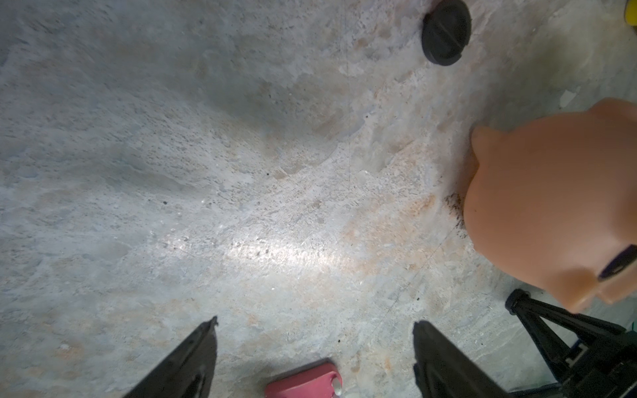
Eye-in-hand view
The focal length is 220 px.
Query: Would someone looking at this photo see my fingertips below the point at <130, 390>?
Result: no
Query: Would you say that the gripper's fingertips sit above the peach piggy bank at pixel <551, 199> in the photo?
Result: no
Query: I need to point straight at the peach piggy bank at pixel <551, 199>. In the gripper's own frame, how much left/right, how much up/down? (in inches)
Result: right by 5.6 in, up by 1.2 in
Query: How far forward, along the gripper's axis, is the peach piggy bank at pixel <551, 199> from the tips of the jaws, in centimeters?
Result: approx. 5.6 cm
